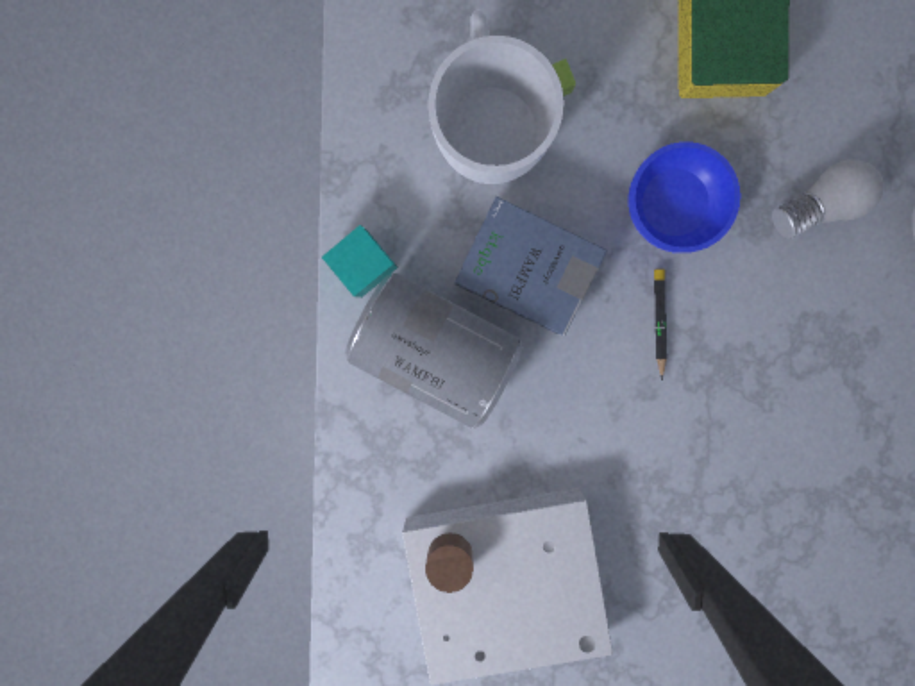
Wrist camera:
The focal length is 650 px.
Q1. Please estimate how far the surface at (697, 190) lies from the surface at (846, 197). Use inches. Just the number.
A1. 3.9

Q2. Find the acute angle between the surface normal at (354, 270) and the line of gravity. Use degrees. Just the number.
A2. 0

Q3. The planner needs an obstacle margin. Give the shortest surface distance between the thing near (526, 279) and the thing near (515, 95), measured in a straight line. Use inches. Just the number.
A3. 0.4

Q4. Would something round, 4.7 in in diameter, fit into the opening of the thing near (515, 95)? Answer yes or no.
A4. No.

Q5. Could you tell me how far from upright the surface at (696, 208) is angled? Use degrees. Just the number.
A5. 90

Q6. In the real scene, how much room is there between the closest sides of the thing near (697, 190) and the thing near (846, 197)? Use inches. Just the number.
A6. 1.1

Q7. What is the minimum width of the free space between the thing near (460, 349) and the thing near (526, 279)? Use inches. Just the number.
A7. 0.5

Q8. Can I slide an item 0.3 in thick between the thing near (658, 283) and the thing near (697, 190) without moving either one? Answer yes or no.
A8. Yes.

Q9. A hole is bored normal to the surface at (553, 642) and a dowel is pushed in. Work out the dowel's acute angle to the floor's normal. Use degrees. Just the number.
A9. 0

